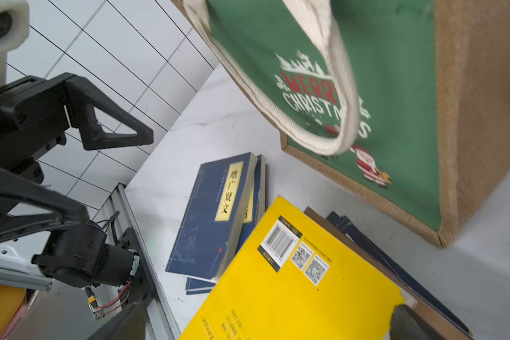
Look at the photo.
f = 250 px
With depth held fixed, what translation aligns the gripper with the canvas bag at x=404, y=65?
Right: 68 millimeters and up: 78 millimeters.
Which way should you move, and how far in each direction, so you point directly at the yellow book at x=285, y=332?
Right: 13 millimeters and down: 99 millimeters.
How much more must the gripper move forward for its fingers to be level with the navy book at x=208, y=235?
231 millimeters.
sideways offset the yellow title label at x=236, y=168 vs gripper
Left: 53 millimeters.
left or right of the jaws: the navy book at x=208, y=235
Left.
Advance the TCP 30 millimeters along its approach direction: would it remain short of the canvas bag? (yes/no)
Yes.
Forward gap along the gripper's pointing direction between gripper tips and the yellow book at x=285, y=332?
59 millimeters.
